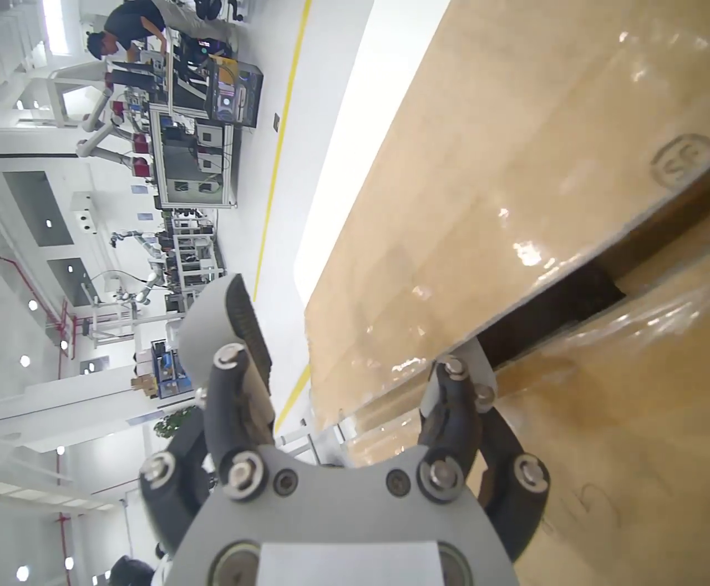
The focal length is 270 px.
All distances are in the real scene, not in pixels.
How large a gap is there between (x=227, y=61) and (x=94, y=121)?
1.911 metres

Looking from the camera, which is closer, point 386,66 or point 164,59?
point 386,66

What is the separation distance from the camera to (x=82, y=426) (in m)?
4.335

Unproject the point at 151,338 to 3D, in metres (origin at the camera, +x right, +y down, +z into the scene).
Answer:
(-4.096, 0.908, 5.452)

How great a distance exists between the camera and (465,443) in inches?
2.71

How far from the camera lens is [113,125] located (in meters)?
2.610

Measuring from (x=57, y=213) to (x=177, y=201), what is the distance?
14.062 ft

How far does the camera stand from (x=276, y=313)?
9.247 feet

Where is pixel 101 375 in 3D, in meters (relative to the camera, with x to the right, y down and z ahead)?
(-4.787, 1.573, 4.930)

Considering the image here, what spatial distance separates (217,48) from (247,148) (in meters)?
1.175

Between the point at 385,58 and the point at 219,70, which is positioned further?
the point at 219,70

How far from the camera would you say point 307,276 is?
63.8 cm

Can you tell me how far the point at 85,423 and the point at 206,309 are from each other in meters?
6.687

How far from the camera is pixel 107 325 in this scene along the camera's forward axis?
519.9 centimetres

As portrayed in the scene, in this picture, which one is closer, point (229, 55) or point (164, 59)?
point (164, 59)

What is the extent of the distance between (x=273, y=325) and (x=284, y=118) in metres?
1.968

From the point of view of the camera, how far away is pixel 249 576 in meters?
0.047

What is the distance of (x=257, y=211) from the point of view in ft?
9.279

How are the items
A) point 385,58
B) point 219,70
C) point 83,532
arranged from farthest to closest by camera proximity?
point 83,532
point 219,70
point 385,58

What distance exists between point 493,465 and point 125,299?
660.4 centimetres

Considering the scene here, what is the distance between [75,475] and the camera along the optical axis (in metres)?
4.450

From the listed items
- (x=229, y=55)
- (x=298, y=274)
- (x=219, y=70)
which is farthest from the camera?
(x=229, y=55)

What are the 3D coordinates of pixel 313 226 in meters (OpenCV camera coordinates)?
(-0.069, -0.150, 0.577)
